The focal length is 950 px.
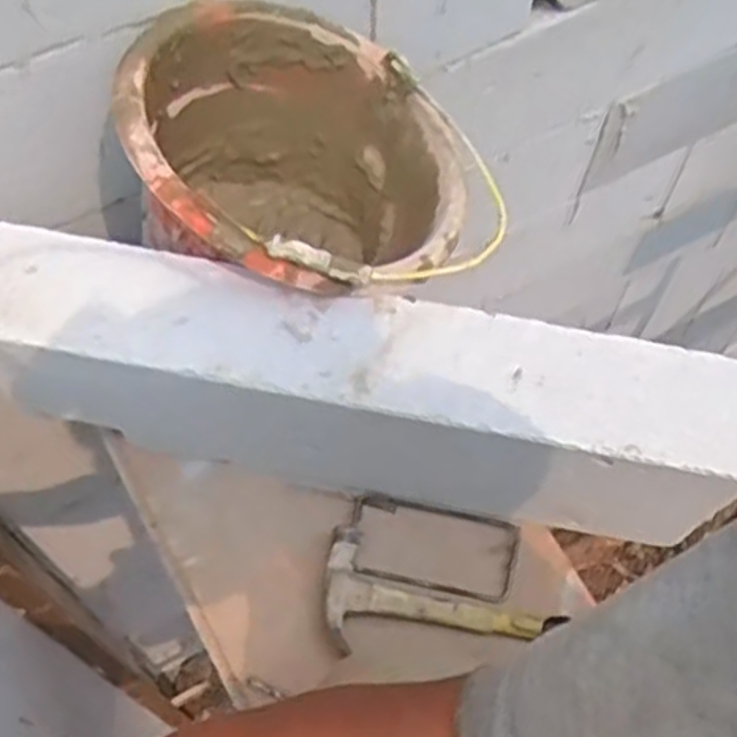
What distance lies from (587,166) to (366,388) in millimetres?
807

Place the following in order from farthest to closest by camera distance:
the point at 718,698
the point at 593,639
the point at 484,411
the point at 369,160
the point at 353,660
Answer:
the point at 369,160
the point at 353,660
the point at 484,411
the point at 593,639
the point at 718,698

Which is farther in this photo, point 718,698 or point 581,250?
point 581,250

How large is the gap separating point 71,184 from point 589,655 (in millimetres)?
747

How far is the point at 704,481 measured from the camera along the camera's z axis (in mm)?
676

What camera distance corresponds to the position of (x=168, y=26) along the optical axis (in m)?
0.746

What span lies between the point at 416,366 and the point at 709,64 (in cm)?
80.6

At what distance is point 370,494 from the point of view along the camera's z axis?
2.764 ft

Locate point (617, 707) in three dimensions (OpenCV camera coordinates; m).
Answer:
(0.068, 0.092, 0.256)

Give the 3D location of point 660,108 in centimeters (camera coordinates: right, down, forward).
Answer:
(39.7, -35.4, 129.8)

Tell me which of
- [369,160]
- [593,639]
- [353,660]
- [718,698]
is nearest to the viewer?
[718,698]

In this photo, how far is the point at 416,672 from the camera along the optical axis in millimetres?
786

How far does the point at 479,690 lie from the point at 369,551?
54.2cm

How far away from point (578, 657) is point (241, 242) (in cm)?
46.2

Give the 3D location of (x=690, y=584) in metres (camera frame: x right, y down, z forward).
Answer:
(0.092, 0.062, 0.270)

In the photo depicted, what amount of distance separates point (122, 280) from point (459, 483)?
0.317m

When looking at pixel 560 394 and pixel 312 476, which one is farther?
pixel 312 476

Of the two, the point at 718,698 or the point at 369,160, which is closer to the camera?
the point at 718,698

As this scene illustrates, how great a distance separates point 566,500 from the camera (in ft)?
2.559

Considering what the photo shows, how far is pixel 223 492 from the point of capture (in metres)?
0.848

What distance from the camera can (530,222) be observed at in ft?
4.741

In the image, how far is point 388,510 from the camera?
0.848 m

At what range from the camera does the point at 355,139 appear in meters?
0.873
